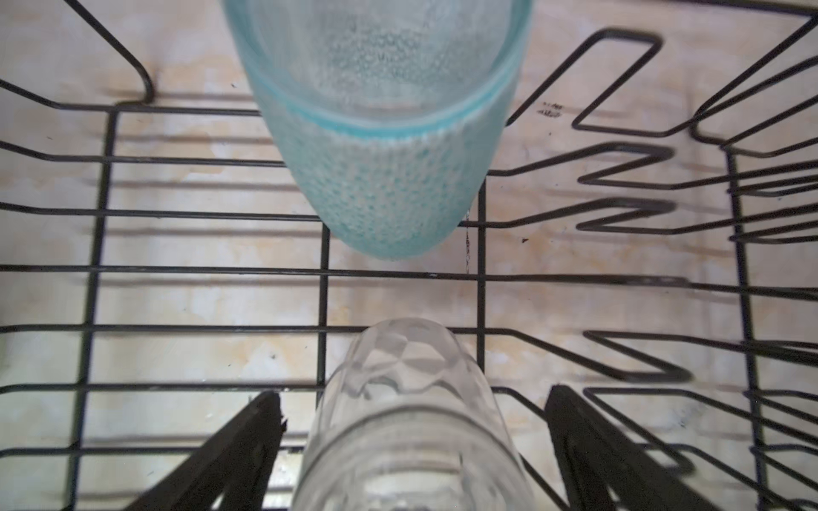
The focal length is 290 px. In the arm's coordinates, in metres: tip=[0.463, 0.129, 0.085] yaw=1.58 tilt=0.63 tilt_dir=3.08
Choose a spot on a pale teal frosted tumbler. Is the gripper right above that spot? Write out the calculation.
Pale teal frosted tumbler: at (380, 155)
Where the gripper would land: (404, 366)
Gap right in the picture ≈ -0.007 m
Gap up in the picture ≈ 0.058 m
Picture right, in the arm's axes = (cos(yaw), sin(yaw)) = (cos(1.58), sin(1.58)) = (-0.009, 1.000)
Picture up, in the arm's axes = (-sin(yaw), cos(yaw)) = (-1.000, -0.009)
Move = gap right × picture right + gap up × picture up = -0.007 × (-0.009, 1.000) + 0.058 × (-1.000, -0.009) = (-0.058, -0.008) m
Target = tip + move = (0.463, 0.129) + (-0.058, -0.008) = (0.405, 0.121) m
Distance to move = √((-0.058)² + (-0.008)²) = 0.059 m
Lined up (within 0.02 m)? 0.059 ≥ 0.02, so no
